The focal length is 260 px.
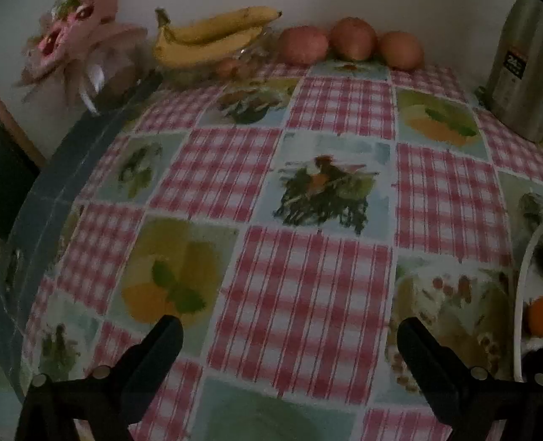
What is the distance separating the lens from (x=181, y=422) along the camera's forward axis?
0.484ft

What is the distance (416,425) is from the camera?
0.384ft

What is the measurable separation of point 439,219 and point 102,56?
0.569m

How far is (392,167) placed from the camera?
0.750ft

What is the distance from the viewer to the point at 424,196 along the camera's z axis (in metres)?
0.207

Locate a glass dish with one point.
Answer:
(216, 67)

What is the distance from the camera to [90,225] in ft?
0.904

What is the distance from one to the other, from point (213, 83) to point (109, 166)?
0.211 meters

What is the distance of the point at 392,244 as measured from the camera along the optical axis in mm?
192

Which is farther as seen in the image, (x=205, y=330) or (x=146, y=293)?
(x=146, y=293)

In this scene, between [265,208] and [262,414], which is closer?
[262,414]

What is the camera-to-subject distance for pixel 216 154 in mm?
282

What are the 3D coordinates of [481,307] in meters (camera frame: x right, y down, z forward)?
(0.167, 0.066, 0.147)

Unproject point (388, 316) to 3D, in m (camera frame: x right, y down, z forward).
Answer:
(0.085, 0.069, 0.165)

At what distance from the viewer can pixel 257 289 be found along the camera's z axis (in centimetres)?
19.6

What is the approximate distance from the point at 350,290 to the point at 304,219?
0.072 metres

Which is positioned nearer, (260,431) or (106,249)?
(260,431)

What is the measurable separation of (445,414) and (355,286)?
0.133 metres

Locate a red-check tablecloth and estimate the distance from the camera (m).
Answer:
[309, 265], 0.197 m
